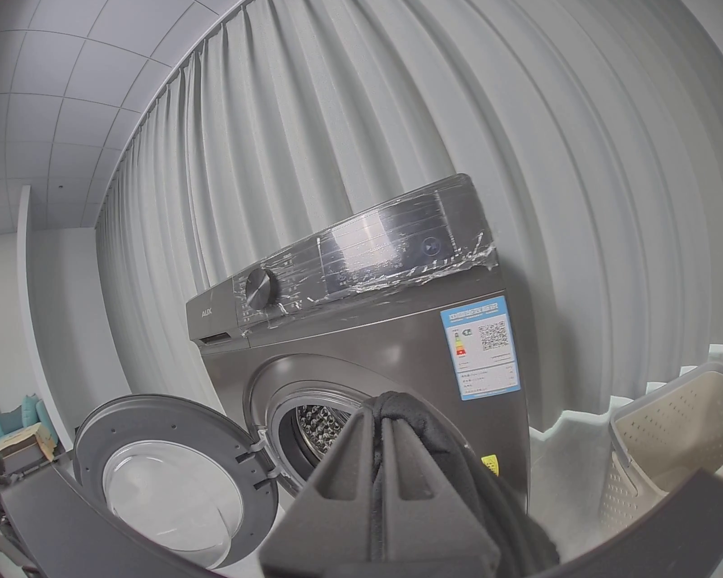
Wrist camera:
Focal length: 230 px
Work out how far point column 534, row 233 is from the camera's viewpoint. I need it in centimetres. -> It's roughly 64.0 centimetres from the lens.
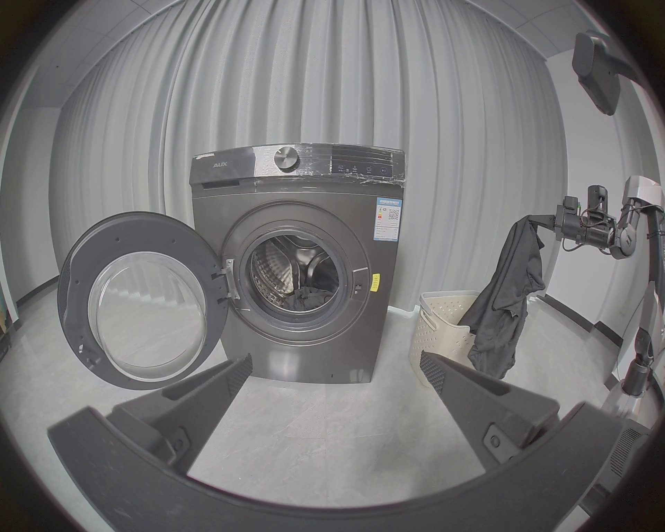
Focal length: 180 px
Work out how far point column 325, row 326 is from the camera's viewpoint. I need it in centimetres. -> It's roughly 56.6 centimetres from the lens.
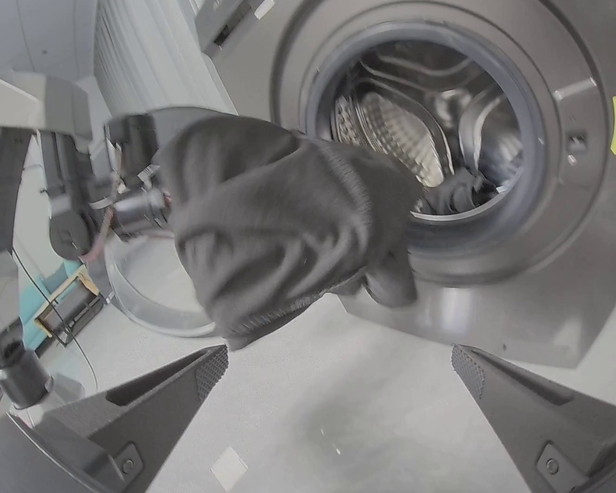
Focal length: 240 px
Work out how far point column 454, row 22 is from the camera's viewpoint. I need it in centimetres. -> It's roughly 14.0 centimetres from the lens.
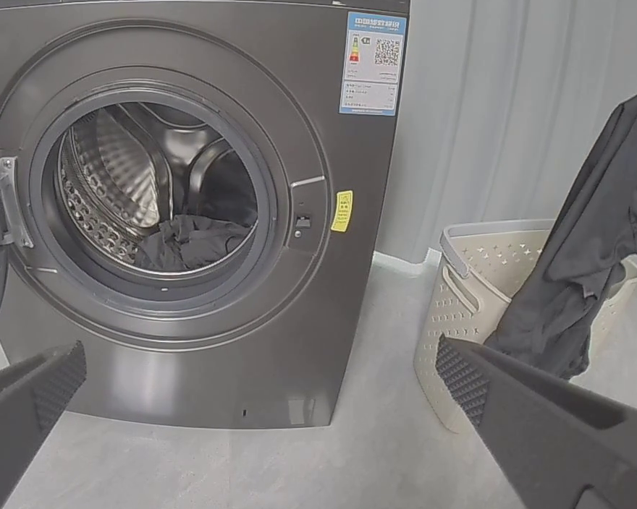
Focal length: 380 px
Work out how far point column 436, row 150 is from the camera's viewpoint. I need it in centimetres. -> It's roughly 106.2 centimetres from the lens.
